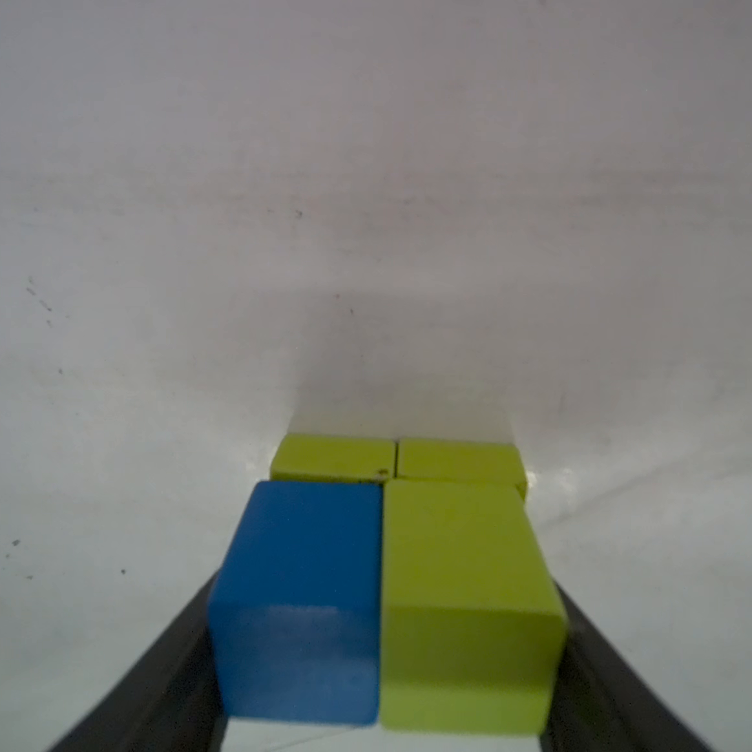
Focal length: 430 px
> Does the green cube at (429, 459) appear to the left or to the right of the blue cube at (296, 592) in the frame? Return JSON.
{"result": "right"}
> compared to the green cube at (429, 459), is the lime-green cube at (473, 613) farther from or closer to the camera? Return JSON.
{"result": "closer"}
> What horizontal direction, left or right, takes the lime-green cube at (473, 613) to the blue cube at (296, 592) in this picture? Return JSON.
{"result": "left"}
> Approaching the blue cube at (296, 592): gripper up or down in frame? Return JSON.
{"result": "up"}
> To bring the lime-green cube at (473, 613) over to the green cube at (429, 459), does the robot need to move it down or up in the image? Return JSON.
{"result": "up"}
